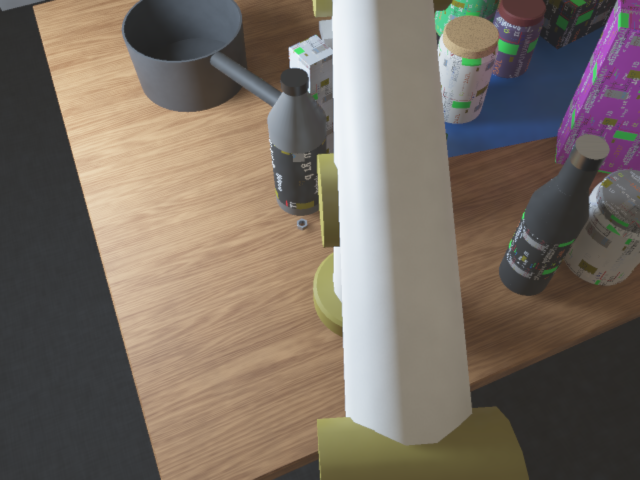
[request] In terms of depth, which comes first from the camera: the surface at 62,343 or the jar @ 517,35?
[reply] The jar @ 517,35
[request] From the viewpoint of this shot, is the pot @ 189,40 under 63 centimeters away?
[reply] No
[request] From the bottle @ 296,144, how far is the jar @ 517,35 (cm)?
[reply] Roughly 39.8 centimeters
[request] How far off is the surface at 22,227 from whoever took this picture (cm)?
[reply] Roughly 177.4 centimeters
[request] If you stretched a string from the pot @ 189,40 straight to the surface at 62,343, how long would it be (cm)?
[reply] Roughly 94.8 centimeters
